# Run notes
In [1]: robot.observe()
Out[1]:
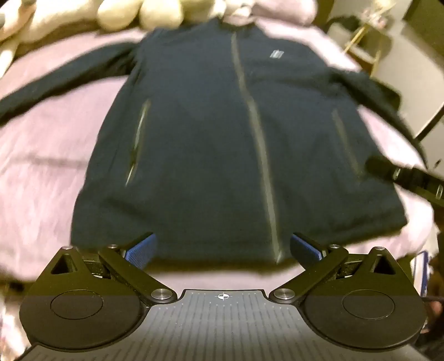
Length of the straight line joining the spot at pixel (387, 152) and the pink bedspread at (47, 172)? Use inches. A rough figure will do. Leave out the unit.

29

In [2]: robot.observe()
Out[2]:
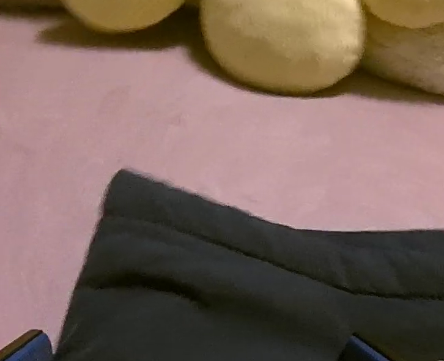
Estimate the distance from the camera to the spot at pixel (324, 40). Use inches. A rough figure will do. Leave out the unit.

15

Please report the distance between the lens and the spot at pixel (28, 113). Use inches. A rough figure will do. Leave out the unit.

12

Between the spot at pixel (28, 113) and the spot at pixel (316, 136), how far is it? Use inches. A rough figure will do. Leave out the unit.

9

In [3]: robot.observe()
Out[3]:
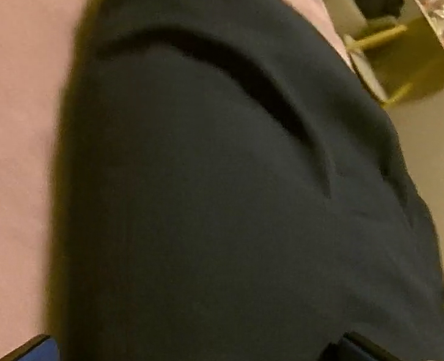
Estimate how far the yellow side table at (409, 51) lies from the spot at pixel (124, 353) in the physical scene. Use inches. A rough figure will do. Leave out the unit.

97

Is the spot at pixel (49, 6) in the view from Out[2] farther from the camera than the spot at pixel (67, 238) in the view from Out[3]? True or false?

True

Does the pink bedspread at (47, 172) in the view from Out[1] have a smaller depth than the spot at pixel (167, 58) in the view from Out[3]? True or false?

False

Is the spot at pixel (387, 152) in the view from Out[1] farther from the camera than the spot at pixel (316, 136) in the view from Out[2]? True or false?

True

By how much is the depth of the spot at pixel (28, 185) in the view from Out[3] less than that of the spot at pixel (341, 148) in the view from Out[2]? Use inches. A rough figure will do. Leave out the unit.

5

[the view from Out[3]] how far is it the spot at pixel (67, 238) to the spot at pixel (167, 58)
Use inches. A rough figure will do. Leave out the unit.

4

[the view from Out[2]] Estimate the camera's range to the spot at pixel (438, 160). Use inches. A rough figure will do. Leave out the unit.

13

